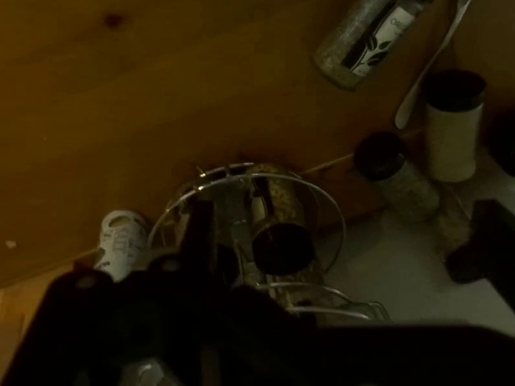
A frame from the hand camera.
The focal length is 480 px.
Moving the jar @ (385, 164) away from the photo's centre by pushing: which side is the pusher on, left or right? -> left
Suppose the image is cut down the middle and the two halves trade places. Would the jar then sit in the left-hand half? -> yes
